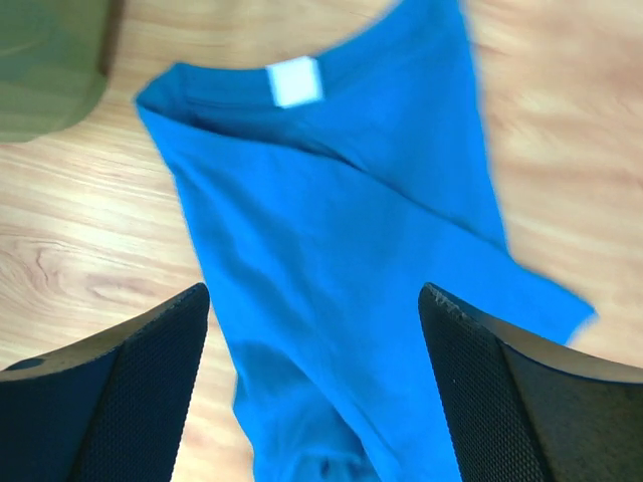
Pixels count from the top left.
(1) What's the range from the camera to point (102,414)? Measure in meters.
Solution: 0.075 m
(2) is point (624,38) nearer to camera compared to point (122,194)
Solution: yep
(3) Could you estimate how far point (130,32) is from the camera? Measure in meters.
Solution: 0.236 m
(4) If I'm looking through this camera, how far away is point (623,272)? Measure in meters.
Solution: 0.227 m
